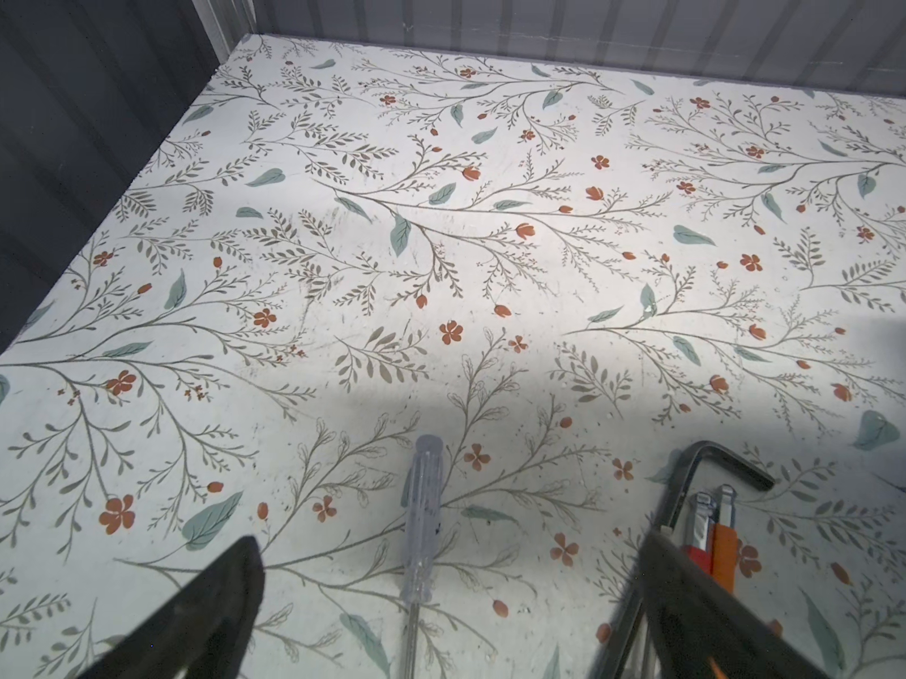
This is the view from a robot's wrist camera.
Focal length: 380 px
> I need to line up with the screwdriver @ (x=423, y=491). How far sideways in centimeters?
left by 1.1
> how far forward along the tool axis is the screwdriver @ (x=423, y=491) relative to the finger tips
[centimeters]
8.2
